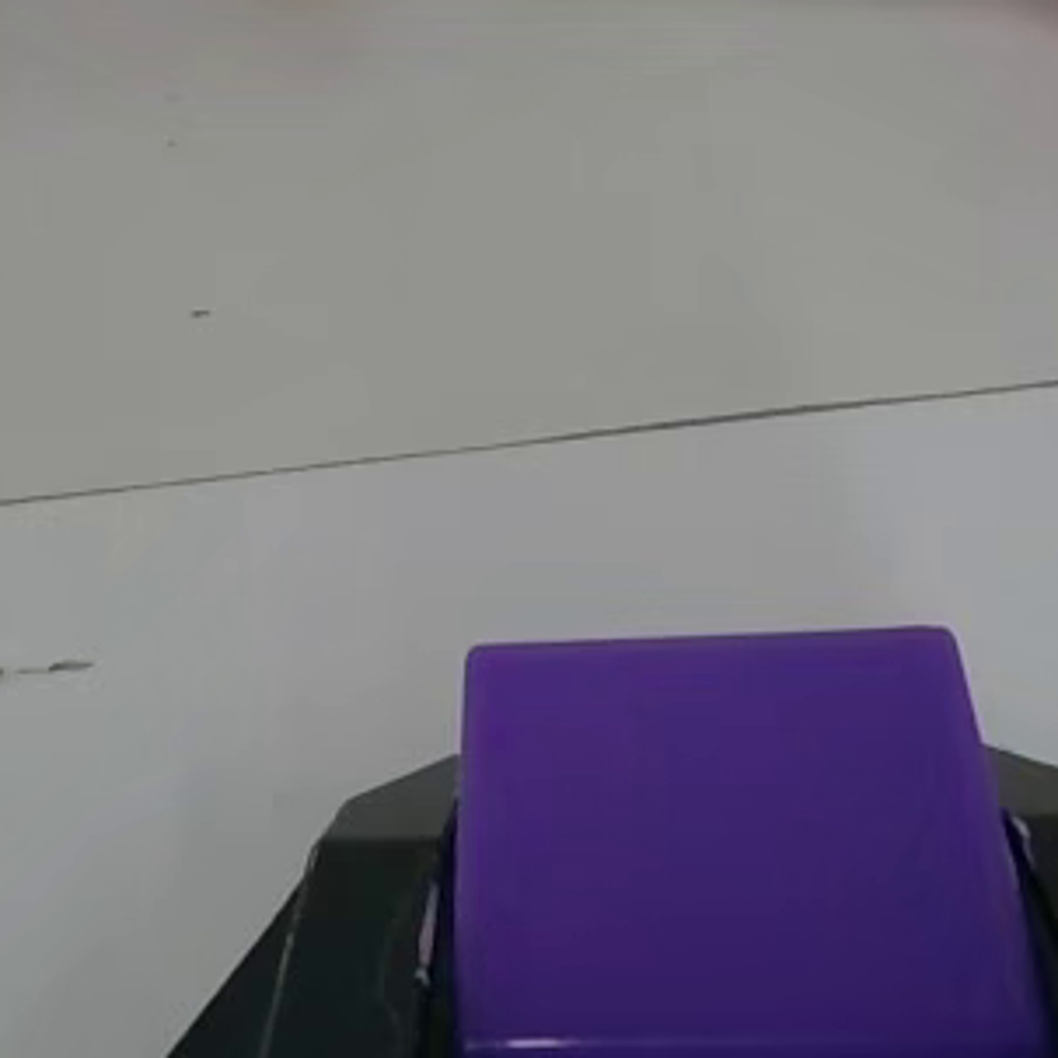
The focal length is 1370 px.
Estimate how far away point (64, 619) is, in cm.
13.8
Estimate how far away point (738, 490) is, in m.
0.145
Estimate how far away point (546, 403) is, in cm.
15.6
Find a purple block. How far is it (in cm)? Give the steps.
Location: (755, 1028)
Edges: (459, 967), (1025, 943)
Size in the image = √((1025 − 459)² + (967 − 943)²) = 567 px
True size ≈ 2.8 cm
Depth = focal length × true size / size in the image = 1370 × 2.8 / 567 = 6.8 cm
